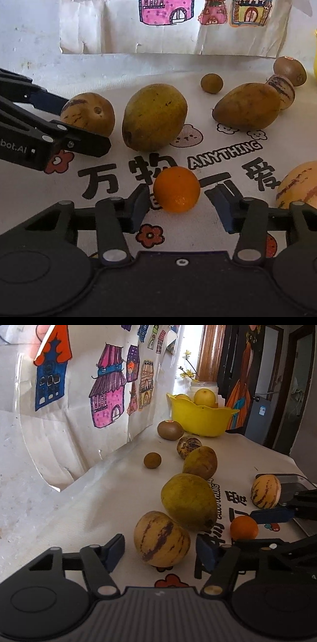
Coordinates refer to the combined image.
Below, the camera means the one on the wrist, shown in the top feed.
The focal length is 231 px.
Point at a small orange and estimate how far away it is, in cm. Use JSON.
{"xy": [177, 190], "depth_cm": 15.2}
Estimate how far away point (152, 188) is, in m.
0.163
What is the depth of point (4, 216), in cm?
12.9
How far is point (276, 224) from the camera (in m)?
0.086
